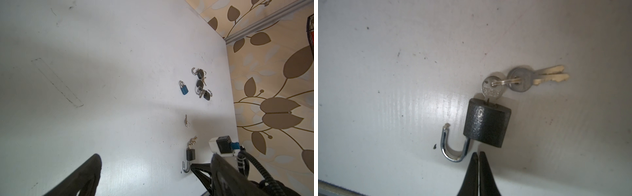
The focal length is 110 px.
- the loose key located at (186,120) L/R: right
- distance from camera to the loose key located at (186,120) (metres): 0.36
